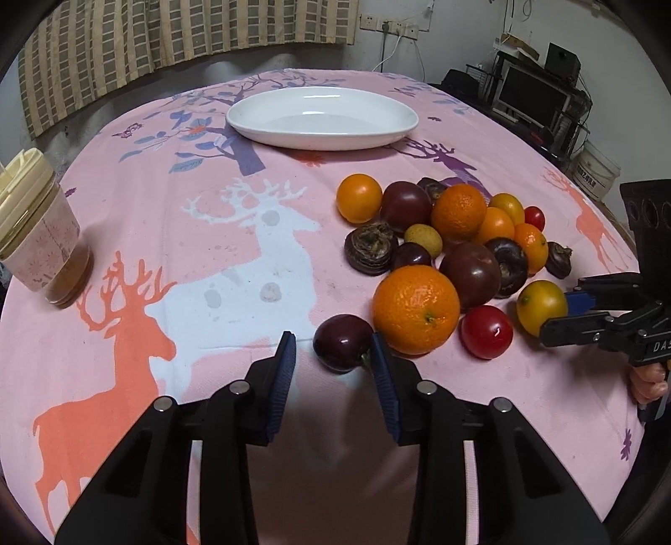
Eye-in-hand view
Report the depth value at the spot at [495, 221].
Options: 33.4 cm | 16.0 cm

16.0 cm

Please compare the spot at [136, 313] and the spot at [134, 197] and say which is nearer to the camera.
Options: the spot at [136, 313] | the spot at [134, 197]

the spot at [136, 313]

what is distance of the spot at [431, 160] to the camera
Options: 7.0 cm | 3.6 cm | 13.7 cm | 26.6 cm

26.6 cm

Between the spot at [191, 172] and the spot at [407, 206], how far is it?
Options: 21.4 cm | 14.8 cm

21.4 cm

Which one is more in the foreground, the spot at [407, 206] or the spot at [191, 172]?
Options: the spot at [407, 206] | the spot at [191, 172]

the spot at [407, 206]

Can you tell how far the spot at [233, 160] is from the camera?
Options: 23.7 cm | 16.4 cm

23.7 cm

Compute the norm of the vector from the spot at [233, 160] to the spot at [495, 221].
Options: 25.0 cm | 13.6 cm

25.0 cm

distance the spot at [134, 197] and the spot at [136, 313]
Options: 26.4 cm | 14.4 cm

14.4 cm

